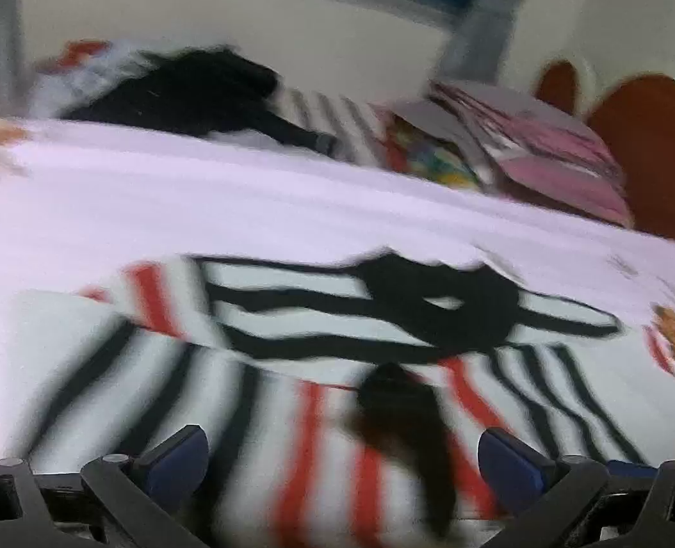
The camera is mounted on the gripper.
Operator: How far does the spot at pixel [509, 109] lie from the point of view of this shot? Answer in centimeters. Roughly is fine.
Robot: 115 centimeters.
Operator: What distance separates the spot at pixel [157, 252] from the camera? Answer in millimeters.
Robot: 331 millimeters.
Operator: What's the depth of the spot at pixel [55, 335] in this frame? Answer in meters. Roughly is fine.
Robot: 0.24 meters.
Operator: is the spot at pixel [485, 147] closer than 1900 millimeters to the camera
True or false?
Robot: True.
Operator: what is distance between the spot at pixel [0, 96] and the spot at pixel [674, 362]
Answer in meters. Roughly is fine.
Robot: 2.03 meters.
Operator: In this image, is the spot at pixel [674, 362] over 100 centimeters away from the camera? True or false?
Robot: False.
